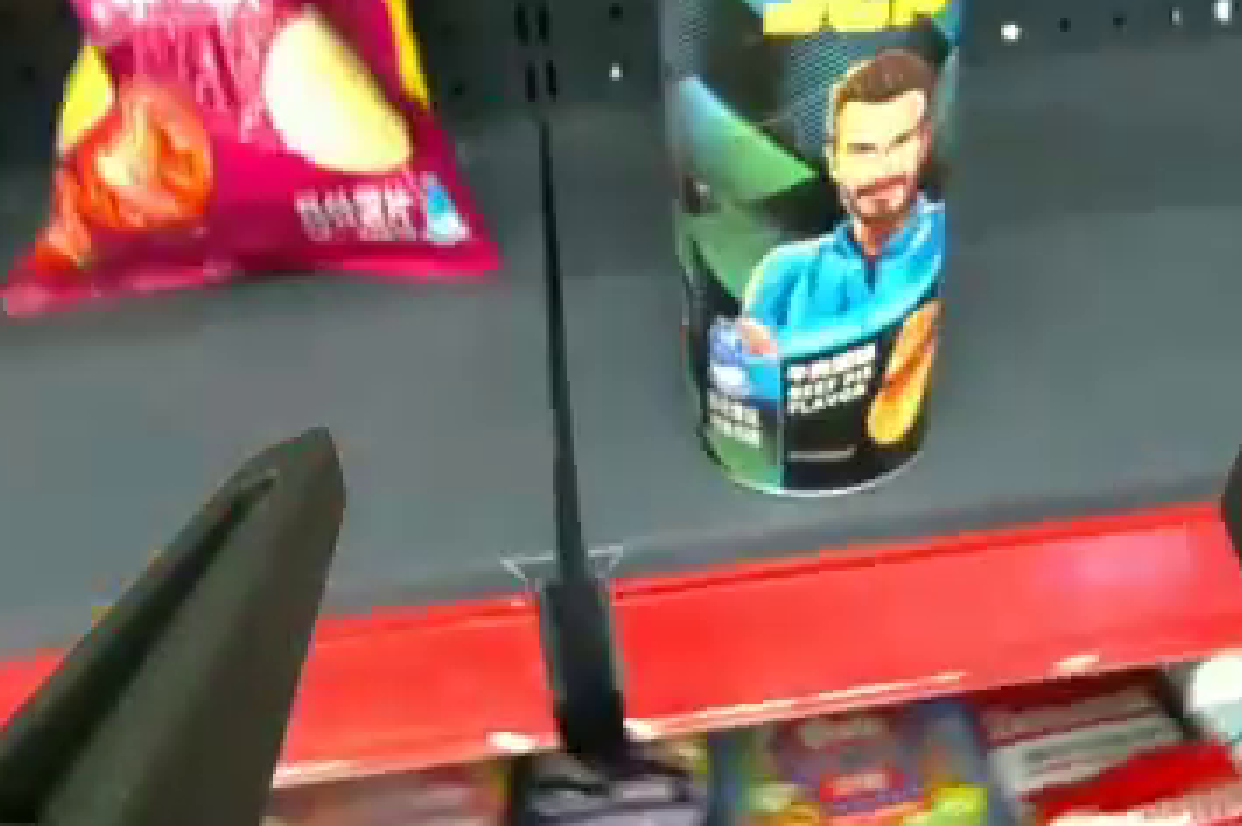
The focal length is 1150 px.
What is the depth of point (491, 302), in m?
0.377
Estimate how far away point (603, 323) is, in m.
0.362
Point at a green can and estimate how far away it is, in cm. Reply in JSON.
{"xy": [820, 194], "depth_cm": 23.6}
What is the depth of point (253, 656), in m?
0.102
